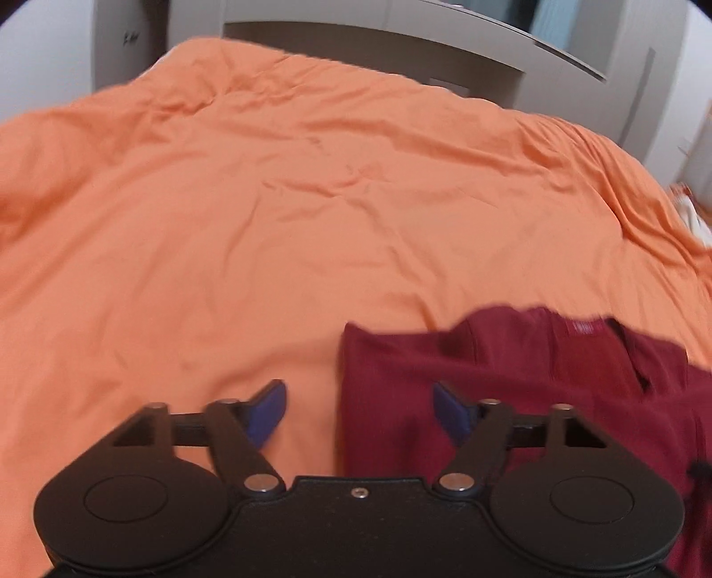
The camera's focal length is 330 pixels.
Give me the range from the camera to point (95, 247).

Roughly 23.2 centimetres.

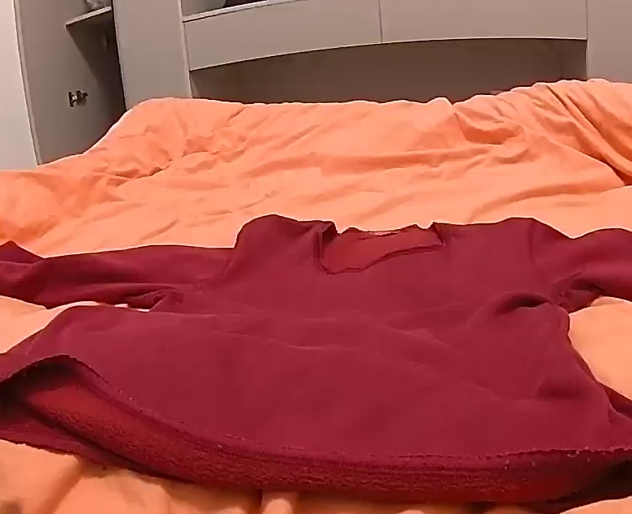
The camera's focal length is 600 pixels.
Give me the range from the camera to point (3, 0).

Roughly 189.4 centimetres.

